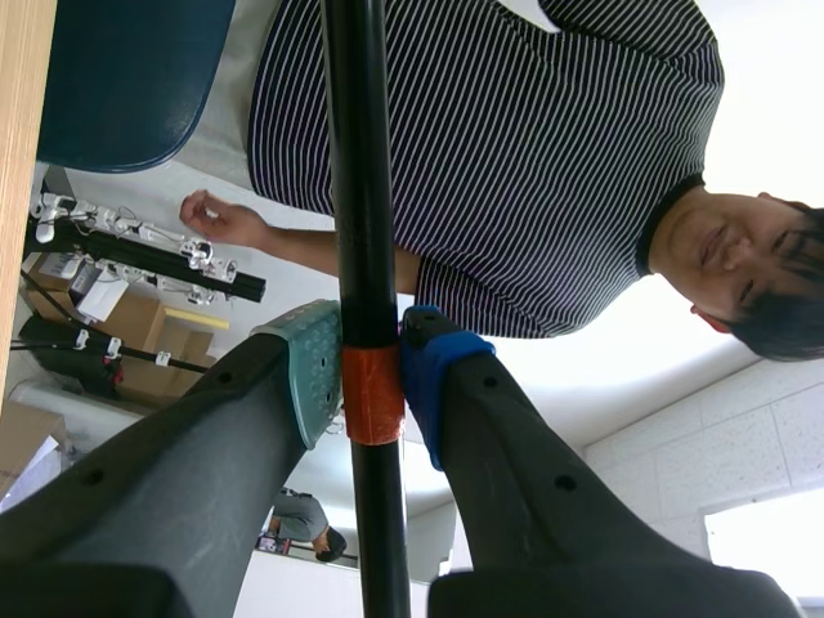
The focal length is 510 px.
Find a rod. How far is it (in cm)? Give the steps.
Position in the image: (363, 193)
Opposite edges: (342, 310), (396, 307)
Apparent size = sqrt((396 - 342)**2 + (310 - 307)**2) = 54 px
Real size ~ 1.2 cm
Distance = focal length * real size / apparent size = 510 * 1.2 / 54 = 11.3 cm
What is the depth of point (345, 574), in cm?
213.5
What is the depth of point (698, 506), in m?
1.817
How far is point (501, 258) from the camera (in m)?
0.652
